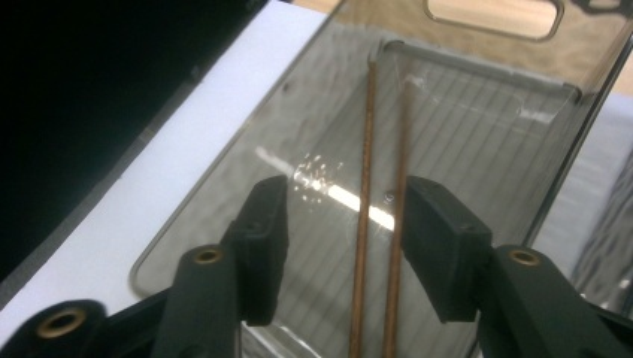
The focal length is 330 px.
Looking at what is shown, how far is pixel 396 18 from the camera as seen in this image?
10.38 inches

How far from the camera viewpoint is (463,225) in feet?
0.24

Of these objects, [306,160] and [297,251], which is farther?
[306,160]

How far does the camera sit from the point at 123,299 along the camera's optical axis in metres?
0.26

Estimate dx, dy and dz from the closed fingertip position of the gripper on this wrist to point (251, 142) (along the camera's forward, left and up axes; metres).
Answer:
(0.093, 0.050, 0.030)

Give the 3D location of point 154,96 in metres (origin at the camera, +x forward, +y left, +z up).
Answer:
(0.347, 0.173, 0.089)

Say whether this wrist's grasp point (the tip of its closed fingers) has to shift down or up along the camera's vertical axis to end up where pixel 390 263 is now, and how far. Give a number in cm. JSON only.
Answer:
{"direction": "down", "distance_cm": 4.7}

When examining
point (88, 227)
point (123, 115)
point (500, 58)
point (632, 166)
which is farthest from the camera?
point (123, 115)

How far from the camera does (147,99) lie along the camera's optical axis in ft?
1.13

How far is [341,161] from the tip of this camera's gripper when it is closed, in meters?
0.14

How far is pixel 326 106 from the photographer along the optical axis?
9.88 inches

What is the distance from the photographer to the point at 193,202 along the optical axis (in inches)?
7.33

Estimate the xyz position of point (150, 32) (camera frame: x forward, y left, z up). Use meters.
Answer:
(0.325, 0.167, 0.148)

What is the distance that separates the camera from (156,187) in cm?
29.3

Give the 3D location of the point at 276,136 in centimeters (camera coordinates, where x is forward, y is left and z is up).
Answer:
(22.2, 2.7, 2.9)

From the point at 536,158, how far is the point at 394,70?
0.12 metres

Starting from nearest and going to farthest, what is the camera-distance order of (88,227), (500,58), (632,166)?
(632,166) < (500,58) < (88,227)

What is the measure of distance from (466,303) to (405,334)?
0.13m

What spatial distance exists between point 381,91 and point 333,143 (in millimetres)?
59

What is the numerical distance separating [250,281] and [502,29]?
242 mm

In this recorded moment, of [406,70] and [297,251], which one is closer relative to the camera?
[297,251]

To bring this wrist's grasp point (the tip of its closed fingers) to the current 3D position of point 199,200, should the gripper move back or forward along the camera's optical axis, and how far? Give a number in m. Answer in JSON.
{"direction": "forward", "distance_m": 0.078}

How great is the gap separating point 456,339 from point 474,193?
0.291ft

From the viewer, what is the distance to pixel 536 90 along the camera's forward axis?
0.23 m

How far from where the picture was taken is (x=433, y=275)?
0.269ft

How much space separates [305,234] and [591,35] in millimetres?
214

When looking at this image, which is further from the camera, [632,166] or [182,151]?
[182,151]
